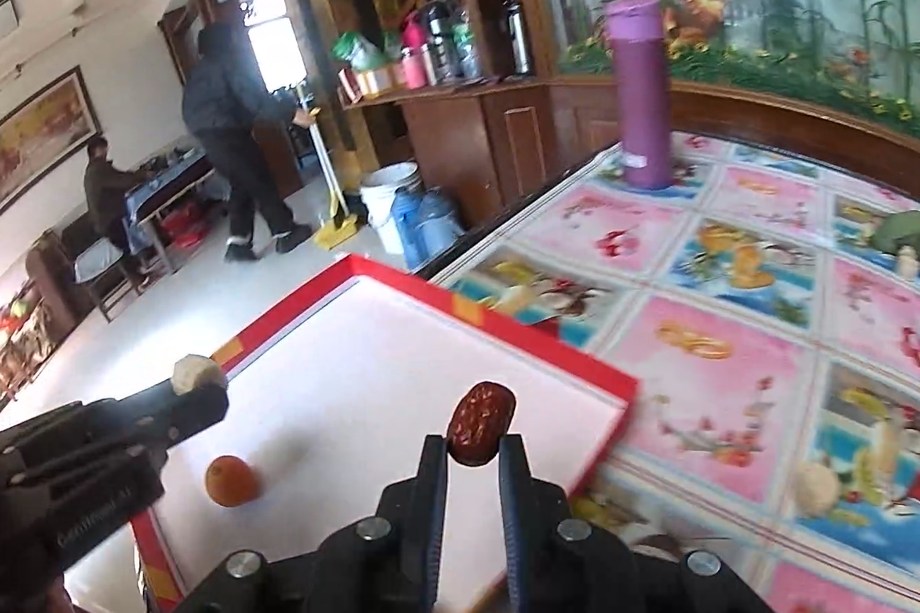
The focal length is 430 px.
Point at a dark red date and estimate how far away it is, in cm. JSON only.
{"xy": [479, 422], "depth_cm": 12.4}
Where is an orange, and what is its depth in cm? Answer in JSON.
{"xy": [230, 480], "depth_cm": 20.3}
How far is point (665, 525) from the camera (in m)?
0.17
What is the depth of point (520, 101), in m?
1.28
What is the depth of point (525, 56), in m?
1.29
